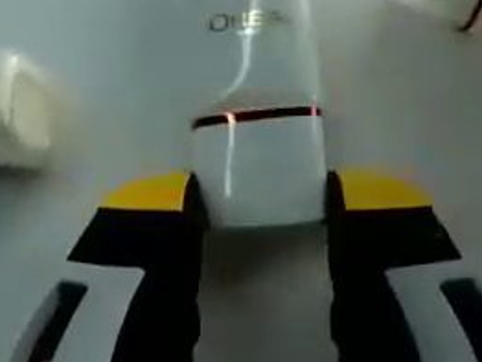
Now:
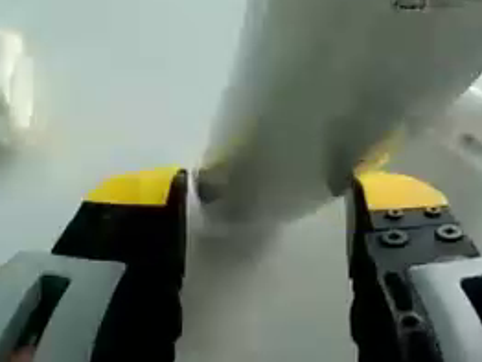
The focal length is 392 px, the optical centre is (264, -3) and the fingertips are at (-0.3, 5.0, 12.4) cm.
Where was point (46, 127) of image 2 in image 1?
[70, 138]
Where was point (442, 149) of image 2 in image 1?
out of view
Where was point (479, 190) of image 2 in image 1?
out of view
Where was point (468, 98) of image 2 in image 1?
out of view
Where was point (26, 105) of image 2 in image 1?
[40, 123]
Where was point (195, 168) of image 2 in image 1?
[226, 153]
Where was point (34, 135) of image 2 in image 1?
[57, 150]
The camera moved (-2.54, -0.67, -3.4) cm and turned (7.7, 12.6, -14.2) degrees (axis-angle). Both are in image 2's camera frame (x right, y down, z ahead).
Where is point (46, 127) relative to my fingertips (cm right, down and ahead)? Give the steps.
Match in image 1: (70, 138)
Lens distortion: significant, but it mostly cancels in the depth
With the camera's turn undone = (70, 138) rotated by (-7.7, -12.6, 14.2) degrees = (-114, 153)
Shift in x = -114 − 46 = -160 px
Pixels from centre = -114 − 264 = -378 px
Depth = (focal length × move right − pixels from centre × move ahead) ÷ shift = (392 × (-2.54) − (-378) × (-3.4)) ÷ (-160) = (-995.68 − 1285.2) ÷ (-160) = -2280.88 ÷ (-160) = 14.3 cm
Right of the camera ≈ -9.4 cm
Down from the camera ≈ 5.6 cm
Offset = (right, down, depth) − fingertips = (-9.4, 5.6, 14.3) − (-0.3, 5.0, 12.4) = (-9.1, 0.6, 1.9) cm
Between the fingers? no
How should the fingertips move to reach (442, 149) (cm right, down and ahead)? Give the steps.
Match in image 1: out of view, so can't triangulate
Depth ≈ 18.6 cm
Right of the camera ≈ 9.7 cm
Down from the camera ≈ 8.3 cm
Offset = (right, down, depth) − fingertips = (9.7, 8.3, 18.6) − (-0.3, 5.0, 12.4) = (10.0, 3.3, 6.2) cm
Between the fingers? no
